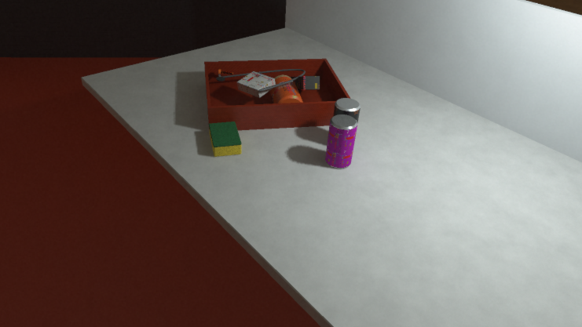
The sponge at (x=225, y=139) or pixel (x=310, y=51): which one is farther away from the camera?
Answer: pixel (x=310, y=51)
The box at (x=307, y=82) or the can at (x=341, y=141): which one is farther away from the camera?
Answer: the box
Pixel (x=265, y=84) or pixel (x=248, y=52): which one is farther away from the camera?
Answer: pixel (x=248, y=52)
Pixel (x=342, y=149) or pixel (x=19, y=158): which one is farther away from the camera?
Answer: pixel (x=19, y=158)
